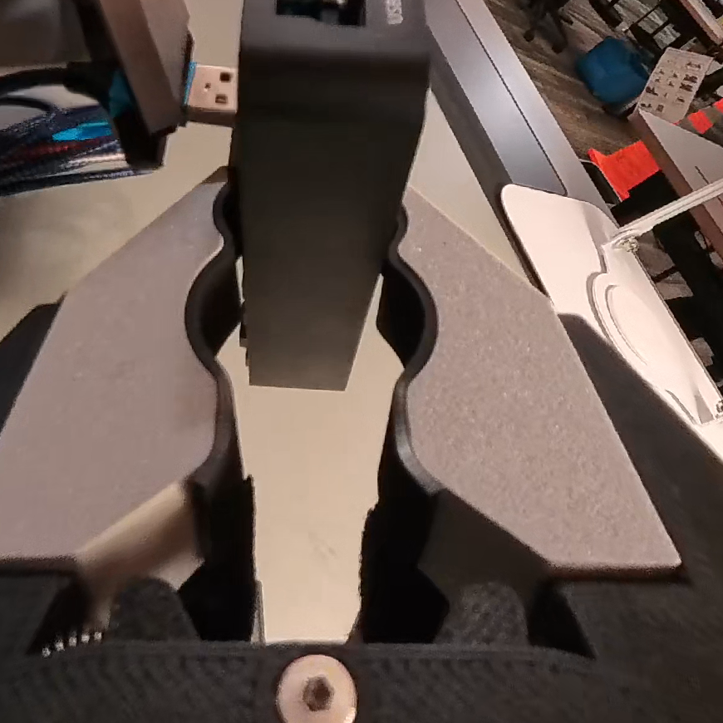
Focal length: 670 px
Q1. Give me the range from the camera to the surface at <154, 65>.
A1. Measured from the camera, the surface at <154, 65> is 10.7 centimeters away.

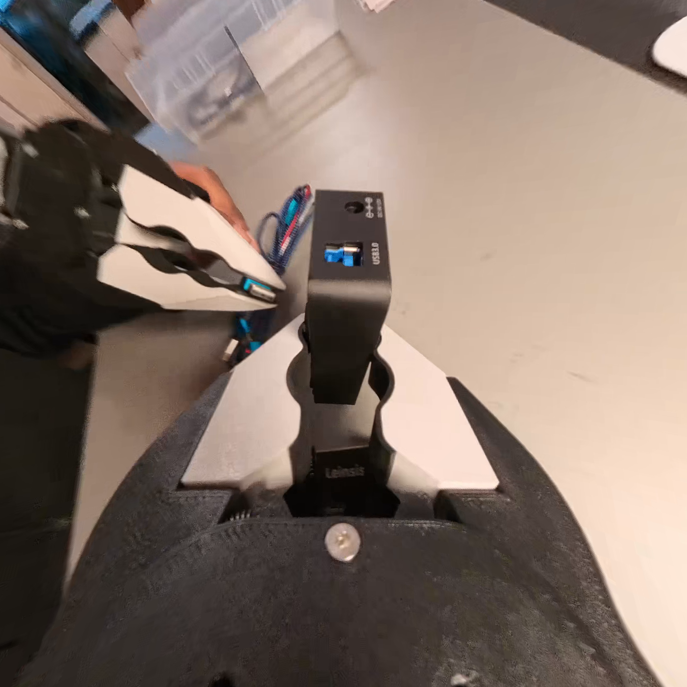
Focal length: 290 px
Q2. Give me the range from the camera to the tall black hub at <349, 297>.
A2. Measured from the camera, the tall black hub at <349, 297> is 8.3 centimeters away.

